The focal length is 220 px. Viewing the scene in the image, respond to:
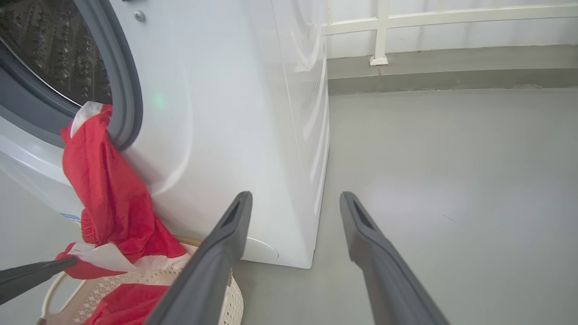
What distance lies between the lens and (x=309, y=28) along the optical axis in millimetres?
345

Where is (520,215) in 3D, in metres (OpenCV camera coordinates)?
(0.520, 0.077, 0.474)

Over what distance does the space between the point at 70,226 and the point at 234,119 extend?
33.30 inches

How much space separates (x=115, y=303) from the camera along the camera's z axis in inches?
13.17

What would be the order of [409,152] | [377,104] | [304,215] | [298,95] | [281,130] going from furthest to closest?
[377,104]
[409,152]
[304,215]
[298,95]
[281,130]

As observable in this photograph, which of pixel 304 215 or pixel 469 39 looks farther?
pixel 469 39

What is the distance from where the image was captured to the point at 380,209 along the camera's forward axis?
55.2 centimetres

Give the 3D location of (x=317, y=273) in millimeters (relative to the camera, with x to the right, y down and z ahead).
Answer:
(59, 196, 464)

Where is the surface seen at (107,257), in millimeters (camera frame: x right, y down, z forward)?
(-260, 110, 306)

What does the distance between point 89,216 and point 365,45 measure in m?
1.198

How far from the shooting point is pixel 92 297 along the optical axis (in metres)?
0.394

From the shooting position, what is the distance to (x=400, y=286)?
0.061 m

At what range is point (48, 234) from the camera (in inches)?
27.05

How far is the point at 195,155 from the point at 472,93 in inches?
42.52

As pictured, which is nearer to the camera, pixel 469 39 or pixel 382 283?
pixel 382 283

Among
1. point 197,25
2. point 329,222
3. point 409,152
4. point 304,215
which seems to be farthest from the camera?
point 409,152

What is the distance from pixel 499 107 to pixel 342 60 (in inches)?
27.05

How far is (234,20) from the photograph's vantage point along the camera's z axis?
0.151 m

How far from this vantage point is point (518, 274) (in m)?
0.394

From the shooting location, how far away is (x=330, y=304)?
1.374 ft

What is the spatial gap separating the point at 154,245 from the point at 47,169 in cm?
24.6

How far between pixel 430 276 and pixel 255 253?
13.56 inches

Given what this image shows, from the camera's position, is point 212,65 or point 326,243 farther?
point 326,243
